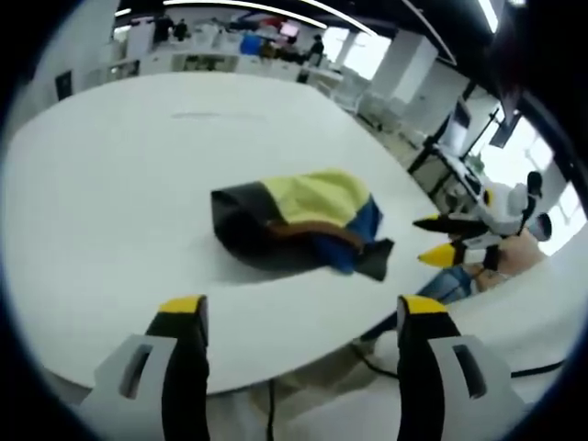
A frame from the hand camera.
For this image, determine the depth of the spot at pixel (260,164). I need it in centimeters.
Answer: About 36.3 centimeters.
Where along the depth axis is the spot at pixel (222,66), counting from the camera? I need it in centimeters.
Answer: About 315.0 centimeters.
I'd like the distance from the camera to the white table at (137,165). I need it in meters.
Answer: About 0.251 meters.
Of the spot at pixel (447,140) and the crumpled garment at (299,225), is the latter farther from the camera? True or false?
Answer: False.
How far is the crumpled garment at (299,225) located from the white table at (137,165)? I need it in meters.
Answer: About 0.313 meters.
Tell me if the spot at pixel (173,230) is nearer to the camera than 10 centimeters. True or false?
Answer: False.
